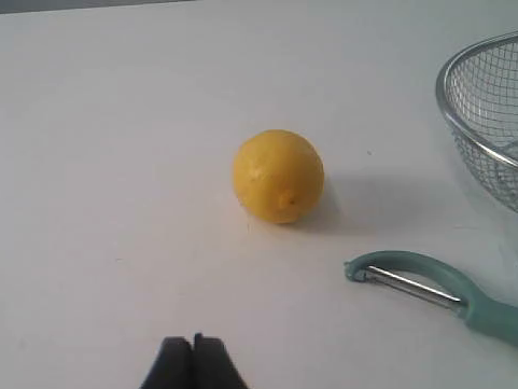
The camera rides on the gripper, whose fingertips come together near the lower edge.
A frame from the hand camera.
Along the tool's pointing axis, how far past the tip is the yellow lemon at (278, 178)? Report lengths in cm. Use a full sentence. To be level with the yellow lemon at (278, 178), the gripper must still advance 18.2 cm.
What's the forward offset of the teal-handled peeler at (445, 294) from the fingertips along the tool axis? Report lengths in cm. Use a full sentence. The remaining forward travel before the fingers are even with the teal-handled peeler at (445, 294) is 14.2 cm.
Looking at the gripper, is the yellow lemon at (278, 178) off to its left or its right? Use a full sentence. In the photo, the yellow lemon at (278, 178) is found to the right of the gripper.
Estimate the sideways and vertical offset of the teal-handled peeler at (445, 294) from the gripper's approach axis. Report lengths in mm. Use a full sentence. In the gripper's own frame, pointing the fingers straight at the teal-handled peeler at (445, 294) calls for a shift of 130 mm right and 52 mm down.
